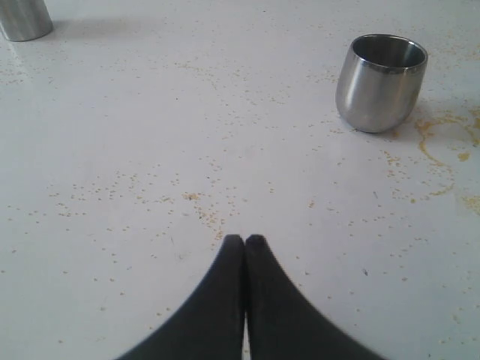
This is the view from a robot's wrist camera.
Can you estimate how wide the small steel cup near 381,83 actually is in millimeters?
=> 71 mm
